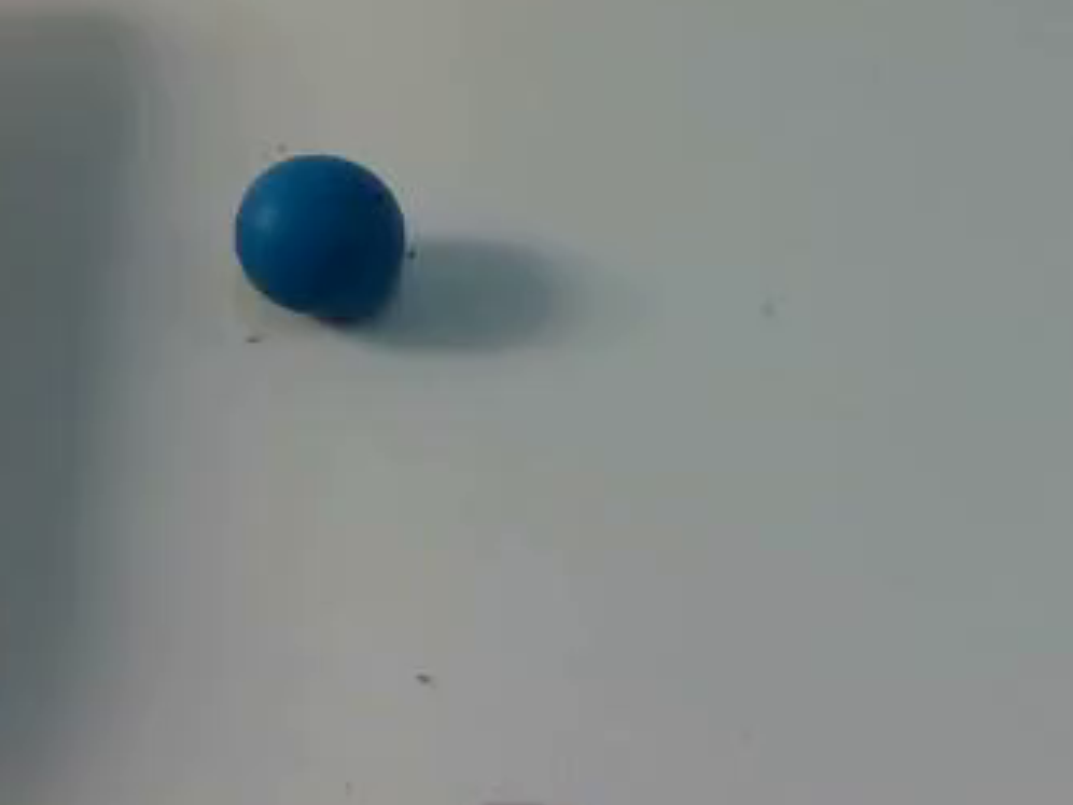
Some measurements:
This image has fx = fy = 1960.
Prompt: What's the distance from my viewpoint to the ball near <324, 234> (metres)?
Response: The camera is 0.484 m from the ball near <324, 234>.

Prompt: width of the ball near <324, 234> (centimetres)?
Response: I'd put it at 4.1 cm.

